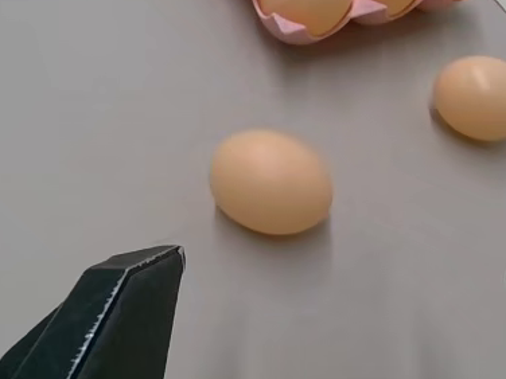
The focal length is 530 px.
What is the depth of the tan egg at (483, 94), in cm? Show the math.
Actual size ≈ 4.0 cm
Opposite edges: (483, 57), (483, 140)
Size in pixels = 140 - 57 = 83 px
Distance from the camera = focal length · actual size / size in pixels = 530 · 4.0 / 83 = 25.5 cm
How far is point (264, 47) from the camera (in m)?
0.285
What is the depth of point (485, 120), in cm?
25.0
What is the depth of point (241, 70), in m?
0.274
